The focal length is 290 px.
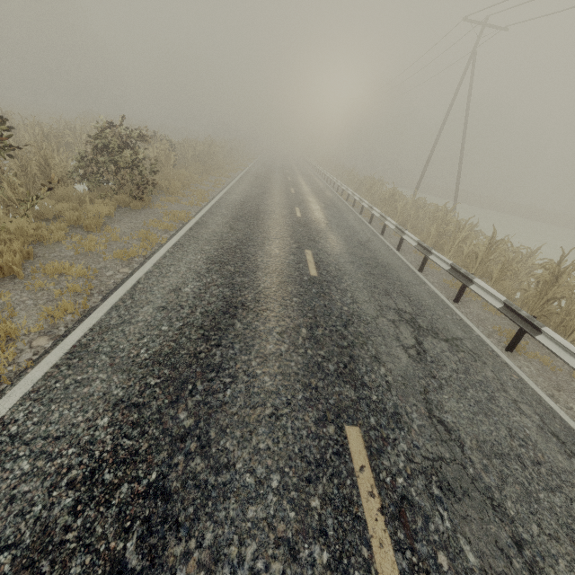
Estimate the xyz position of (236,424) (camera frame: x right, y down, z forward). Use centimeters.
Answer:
(-54, 146, 307)

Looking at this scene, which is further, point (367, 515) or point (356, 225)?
point (356, 225)

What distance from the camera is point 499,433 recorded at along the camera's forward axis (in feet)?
12.2

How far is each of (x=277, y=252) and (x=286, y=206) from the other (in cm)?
634

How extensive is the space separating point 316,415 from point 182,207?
384 inches

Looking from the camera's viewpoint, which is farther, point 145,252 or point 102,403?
point 145,252

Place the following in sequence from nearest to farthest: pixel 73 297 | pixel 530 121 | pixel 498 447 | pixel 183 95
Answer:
1. pixel 498 447
2. pixel 73 297
3. pixel 530 121
4. pixel 183 95

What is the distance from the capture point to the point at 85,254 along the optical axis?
623 cm

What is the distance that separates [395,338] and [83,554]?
4759 millimetres

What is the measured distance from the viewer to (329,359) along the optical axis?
169 inches

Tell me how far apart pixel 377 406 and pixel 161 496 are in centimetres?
256

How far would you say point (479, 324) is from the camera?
6973 millimetres

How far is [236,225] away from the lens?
9.41 metres

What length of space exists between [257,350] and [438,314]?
15.2 ft

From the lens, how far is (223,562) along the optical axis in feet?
6.82

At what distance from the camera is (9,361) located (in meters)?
3.50

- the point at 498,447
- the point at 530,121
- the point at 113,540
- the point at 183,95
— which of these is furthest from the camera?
the point at 183,95

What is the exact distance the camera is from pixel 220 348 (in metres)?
4.09

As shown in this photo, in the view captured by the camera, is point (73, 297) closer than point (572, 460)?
No

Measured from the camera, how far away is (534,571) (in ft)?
7.92

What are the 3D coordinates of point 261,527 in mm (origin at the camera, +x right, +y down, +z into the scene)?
(-205, 1927, 2305)
